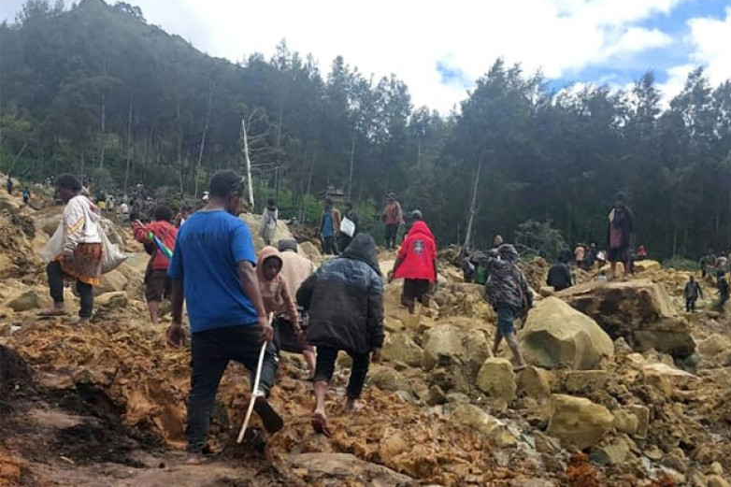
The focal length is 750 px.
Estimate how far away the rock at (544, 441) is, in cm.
580.5
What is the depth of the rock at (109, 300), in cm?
816.4
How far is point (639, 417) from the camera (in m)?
6.62
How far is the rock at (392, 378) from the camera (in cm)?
641.8
